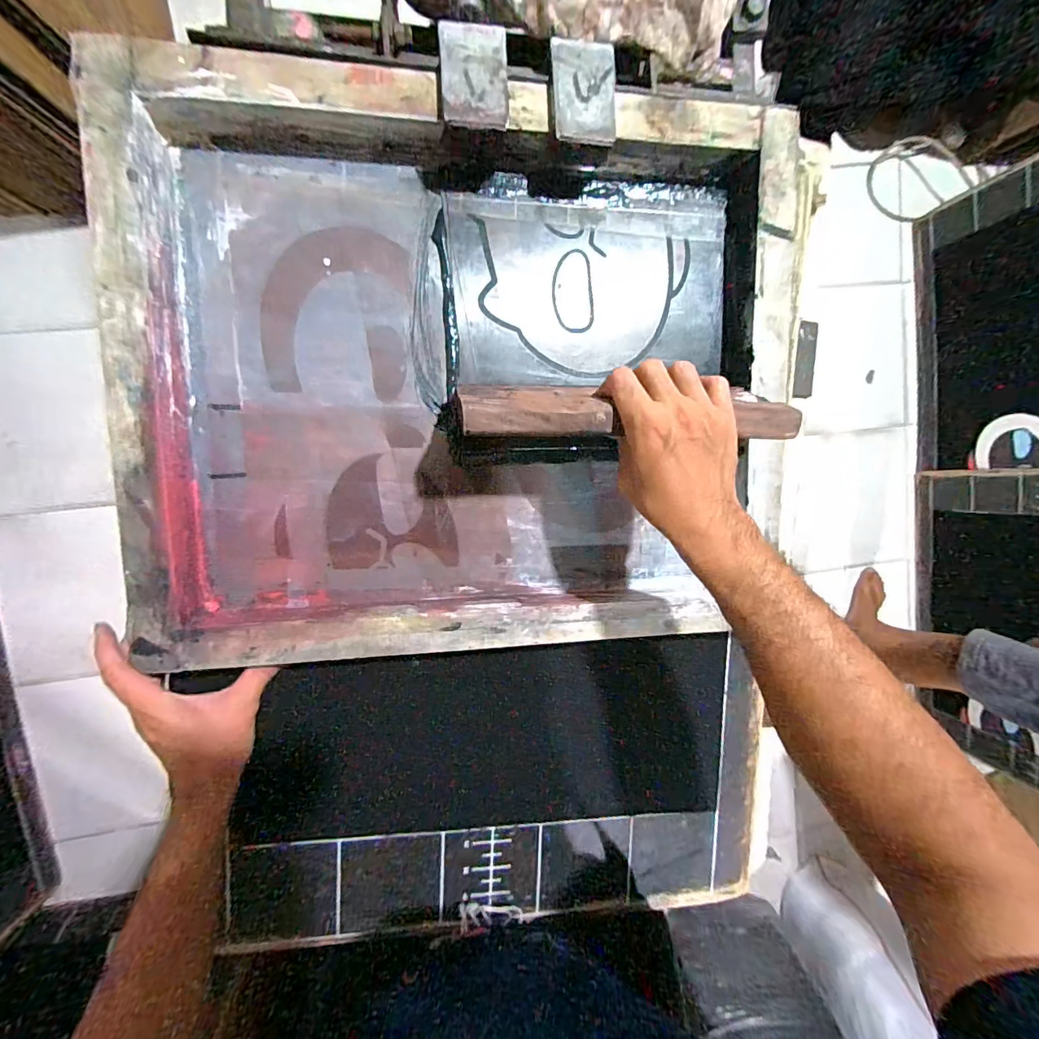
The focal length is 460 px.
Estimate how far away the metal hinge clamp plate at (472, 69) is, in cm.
35.4
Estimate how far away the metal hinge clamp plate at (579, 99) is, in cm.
36.9
